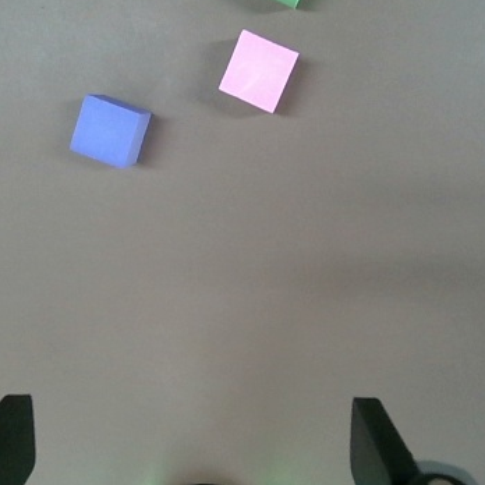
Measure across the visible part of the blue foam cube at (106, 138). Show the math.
True span ≈ 6.5 cm
Endpoints: (99, 161), (120, 100)
Span in the image = √((120 - 99)² + (161 - 100)²) = 65 px
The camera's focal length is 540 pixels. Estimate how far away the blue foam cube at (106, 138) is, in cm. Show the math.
Depth = focal length · true span / span in the image = 540 · 6.5 / 65 = 54.0 cm
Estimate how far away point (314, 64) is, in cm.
57.9
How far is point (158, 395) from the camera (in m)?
0.679
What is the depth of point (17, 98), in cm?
60.5
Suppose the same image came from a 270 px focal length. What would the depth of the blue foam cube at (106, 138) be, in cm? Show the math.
Depth = focal length · true span / span in the image = 270 · 6.5 / 65 = 27.0 cm
